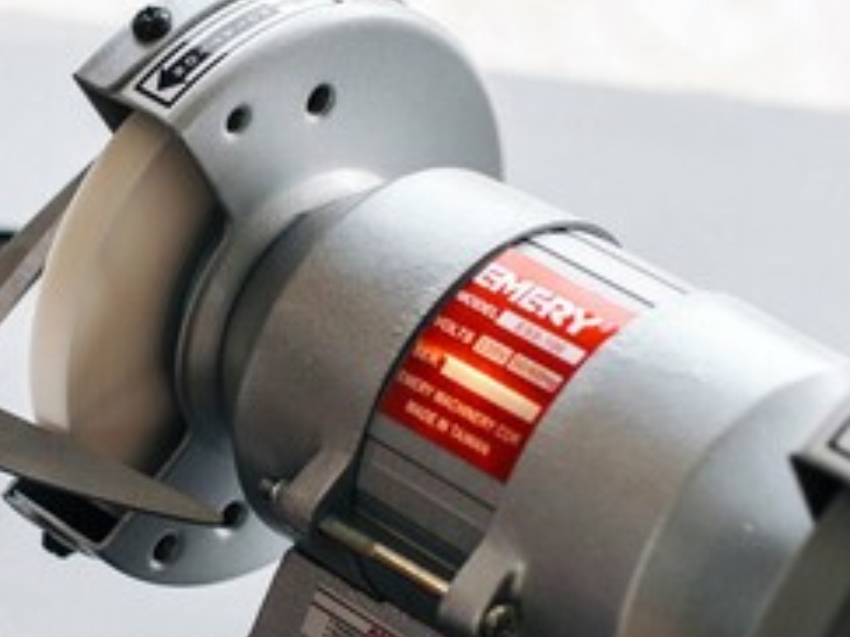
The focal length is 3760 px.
depth from camera for the metal rod at pixel (x=383, y=554)
Measure in centimeters. A rough figure will do. Don't use digits.
=> one hundred centimetres
